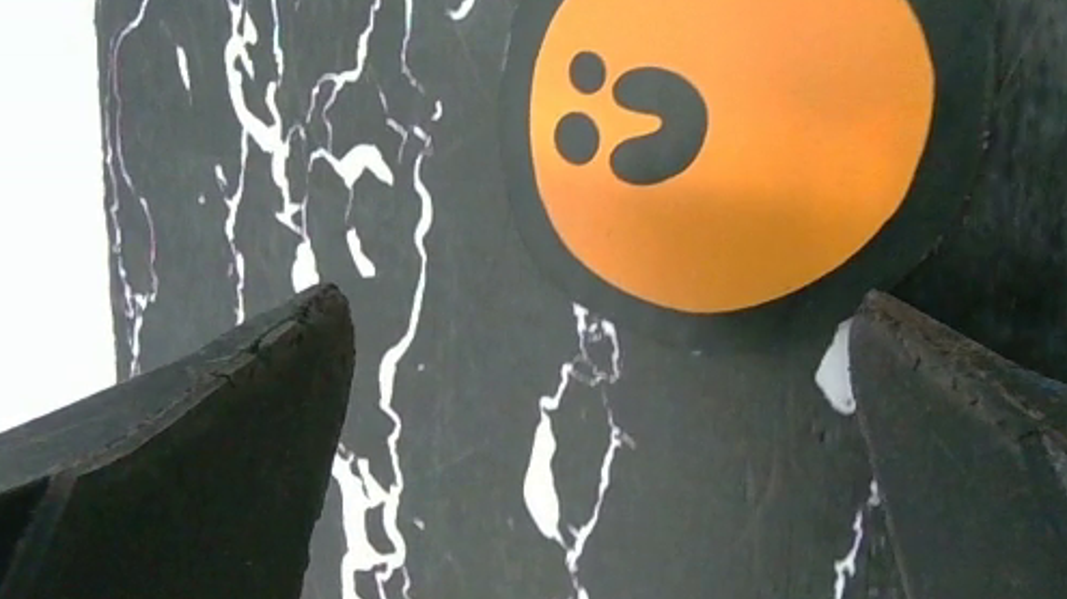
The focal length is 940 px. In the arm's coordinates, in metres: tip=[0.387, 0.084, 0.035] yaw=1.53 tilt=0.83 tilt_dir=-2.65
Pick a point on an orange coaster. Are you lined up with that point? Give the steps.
Orange coaster: at (742, 104)
Going straight down, the gripper lands at: (664, 278)
Offset right in the image: about 0.014 m
Offset up in the image: about 0.032 m
Image right, in the arm's axes = (cos(yaw), sin(yaw)) = (cos(1.53), sin(1.53)) = (0.041, 0.999)
Image up, in the arm's axes = (-sin(yaw), cos(yaw)) = (-0.999, 0.041)
Move = offset right * image right + offset up * image up = 0.014 * (0.041, 0.999) + 0.032 * (-0.999, 0.041) = (-0.031, 0.015) m
New position = tip + move = (0.387, 0.084) + (-0.031, 0.015) = (0.356, 0.099) m
Distance to move = sqrt((-0.031)^2 + 0.015^2) = 0.034 m
Lined up (within 0.02 m)? 0.034 >= 0.02, so no
